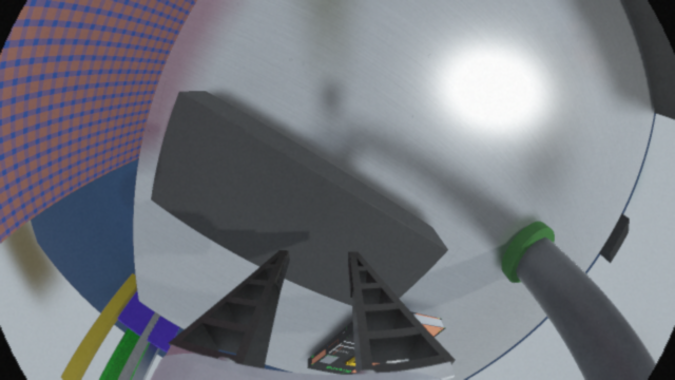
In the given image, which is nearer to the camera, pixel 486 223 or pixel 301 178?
pixel 301 178

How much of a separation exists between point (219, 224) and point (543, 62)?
33.6 cm

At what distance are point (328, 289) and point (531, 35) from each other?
31.1 cm

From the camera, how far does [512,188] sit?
7.39 inches

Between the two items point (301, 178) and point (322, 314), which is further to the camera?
point (322, 314)

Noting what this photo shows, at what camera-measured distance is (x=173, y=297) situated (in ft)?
0.790

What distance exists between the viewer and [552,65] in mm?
135

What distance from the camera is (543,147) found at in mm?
170

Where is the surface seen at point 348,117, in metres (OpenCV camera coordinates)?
(0.008, -0.053, 0.161)

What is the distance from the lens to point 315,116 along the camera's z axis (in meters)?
0.160

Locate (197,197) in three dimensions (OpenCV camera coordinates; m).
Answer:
(-0.100, 0.006, 0.141)

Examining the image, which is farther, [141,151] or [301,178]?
[141,151]

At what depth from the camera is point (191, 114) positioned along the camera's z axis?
4.68 inches

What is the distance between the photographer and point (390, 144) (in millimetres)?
170

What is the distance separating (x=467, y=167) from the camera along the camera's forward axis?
0.584 feet

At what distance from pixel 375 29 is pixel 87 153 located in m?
0.651

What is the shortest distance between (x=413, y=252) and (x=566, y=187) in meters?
0.254

